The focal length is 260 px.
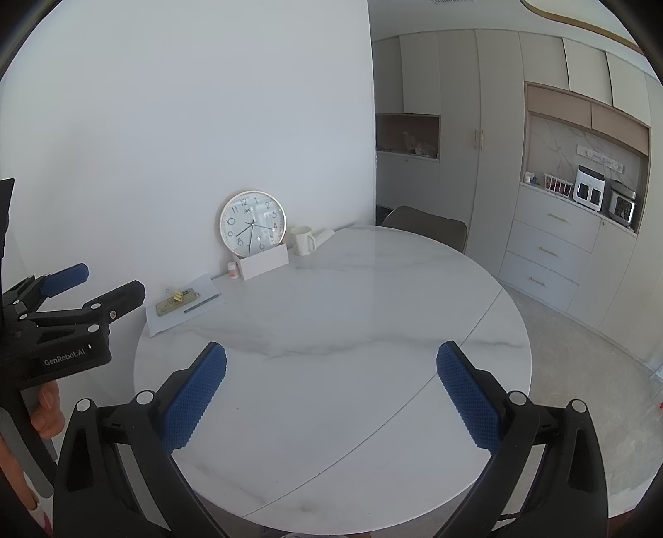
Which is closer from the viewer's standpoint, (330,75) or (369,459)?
(369,459)

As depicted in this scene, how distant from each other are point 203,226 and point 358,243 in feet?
2.10

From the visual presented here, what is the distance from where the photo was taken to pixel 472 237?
6.919 ft

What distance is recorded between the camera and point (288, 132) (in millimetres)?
885

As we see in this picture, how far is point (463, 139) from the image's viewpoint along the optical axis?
1774 millimetres

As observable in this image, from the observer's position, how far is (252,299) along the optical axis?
2.609ft

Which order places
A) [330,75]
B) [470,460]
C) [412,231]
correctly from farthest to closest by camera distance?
[412,231] > [330,75] > [470,460]

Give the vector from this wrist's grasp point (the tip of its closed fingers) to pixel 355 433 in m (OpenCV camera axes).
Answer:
(0.046, 0.274, 0.292)

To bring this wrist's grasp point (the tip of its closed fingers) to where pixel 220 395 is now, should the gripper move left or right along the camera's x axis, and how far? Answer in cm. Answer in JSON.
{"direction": "left", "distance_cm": 25.1}

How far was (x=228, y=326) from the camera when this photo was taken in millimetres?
692

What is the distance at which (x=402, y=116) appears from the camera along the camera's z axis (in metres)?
2.26

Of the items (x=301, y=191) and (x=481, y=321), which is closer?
(x=481, y=321)

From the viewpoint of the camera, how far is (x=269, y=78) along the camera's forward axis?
2.380 feet

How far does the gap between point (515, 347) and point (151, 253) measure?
1174 millimetres

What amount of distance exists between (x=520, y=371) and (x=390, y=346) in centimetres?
36.2

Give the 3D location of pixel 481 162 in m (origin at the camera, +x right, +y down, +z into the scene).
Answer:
(1.272, -0.934, 1.743)

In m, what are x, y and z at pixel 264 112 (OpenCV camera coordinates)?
(-0.247, -0.589, 0.787)

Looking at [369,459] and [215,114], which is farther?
[215,114]

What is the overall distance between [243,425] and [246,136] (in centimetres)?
88.5

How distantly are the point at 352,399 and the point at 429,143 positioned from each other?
2.50 metres

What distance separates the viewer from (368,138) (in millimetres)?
1158

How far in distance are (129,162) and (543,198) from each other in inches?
97.56

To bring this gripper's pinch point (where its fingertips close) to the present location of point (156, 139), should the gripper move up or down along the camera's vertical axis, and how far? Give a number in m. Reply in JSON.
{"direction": "up", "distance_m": 0.456}

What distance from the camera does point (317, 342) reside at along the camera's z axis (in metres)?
0.64

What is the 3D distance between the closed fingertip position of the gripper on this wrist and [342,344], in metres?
0.52

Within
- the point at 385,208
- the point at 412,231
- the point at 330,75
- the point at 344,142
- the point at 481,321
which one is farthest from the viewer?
the point at 385,208

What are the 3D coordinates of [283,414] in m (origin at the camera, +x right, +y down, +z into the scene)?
(-0.097, 0.293, 0.461)
